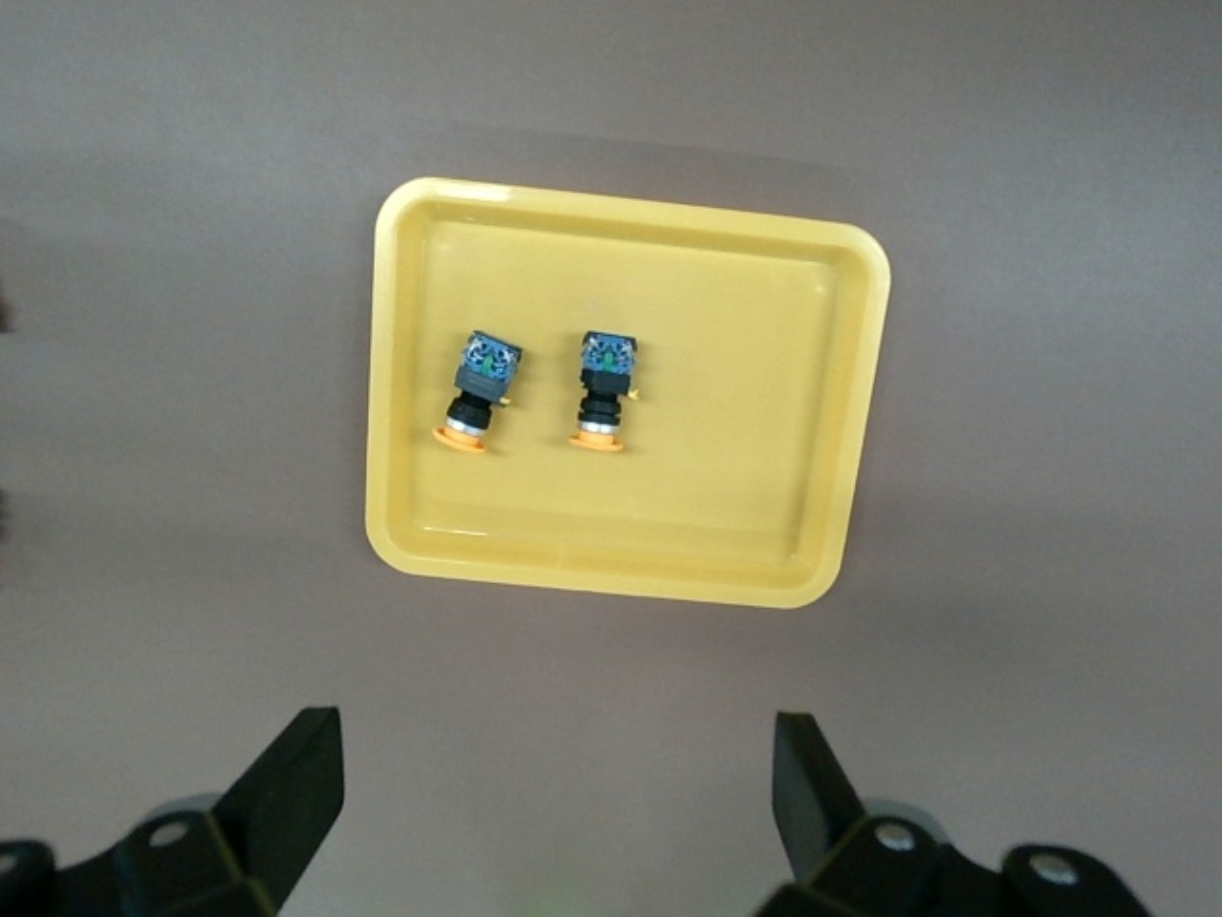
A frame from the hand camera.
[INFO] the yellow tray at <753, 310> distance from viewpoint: 20 in
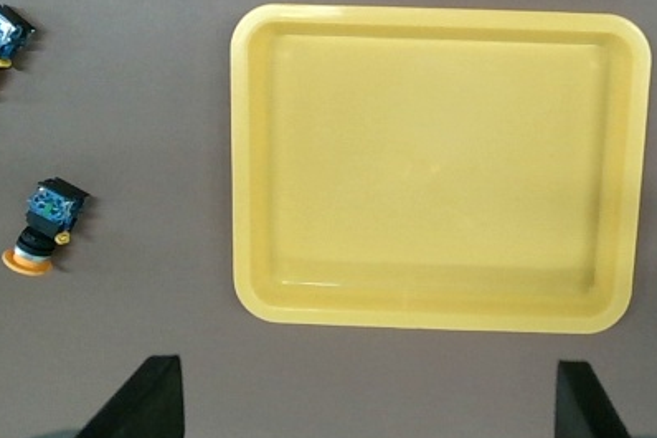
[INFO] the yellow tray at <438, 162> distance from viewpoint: 22 in
